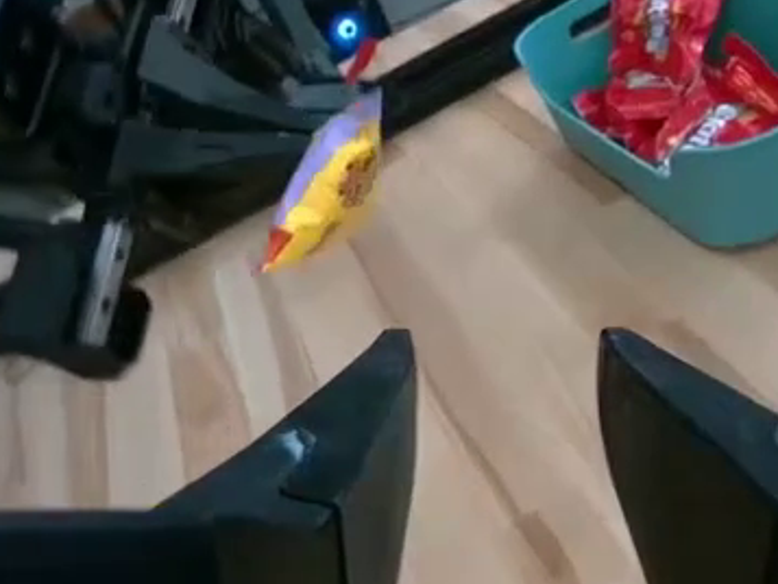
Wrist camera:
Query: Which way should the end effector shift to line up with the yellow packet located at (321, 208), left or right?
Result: Left.
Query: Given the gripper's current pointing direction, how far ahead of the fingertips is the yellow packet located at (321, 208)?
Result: 12.4 cm.
